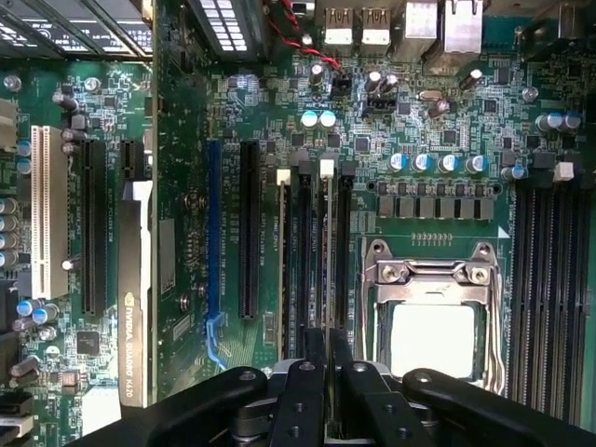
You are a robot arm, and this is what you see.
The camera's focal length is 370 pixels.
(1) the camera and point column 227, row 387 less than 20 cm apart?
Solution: yes
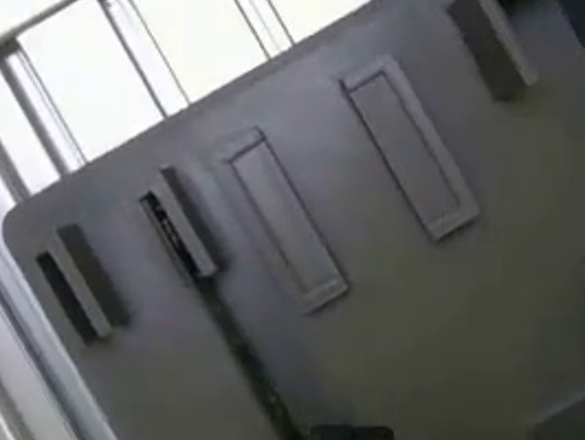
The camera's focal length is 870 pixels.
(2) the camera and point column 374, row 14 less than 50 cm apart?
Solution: yes
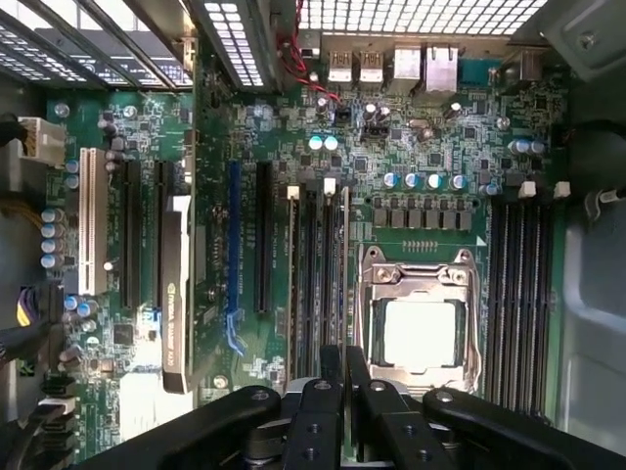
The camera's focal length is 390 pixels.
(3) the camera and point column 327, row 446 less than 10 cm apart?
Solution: yes
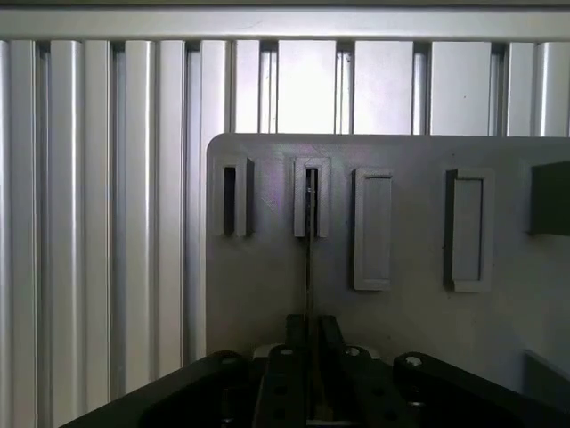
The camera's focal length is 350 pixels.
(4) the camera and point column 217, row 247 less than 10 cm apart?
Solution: no
